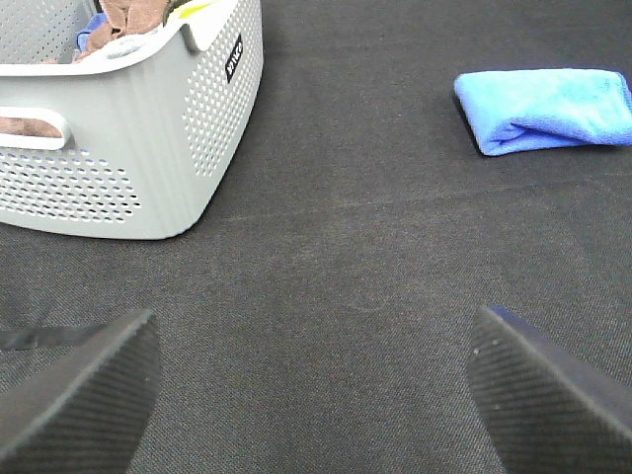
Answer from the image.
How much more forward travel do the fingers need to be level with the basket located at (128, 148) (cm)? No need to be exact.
25 centimeters

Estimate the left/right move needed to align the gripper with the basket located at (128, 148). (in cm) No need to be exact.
left by 13 centimeters

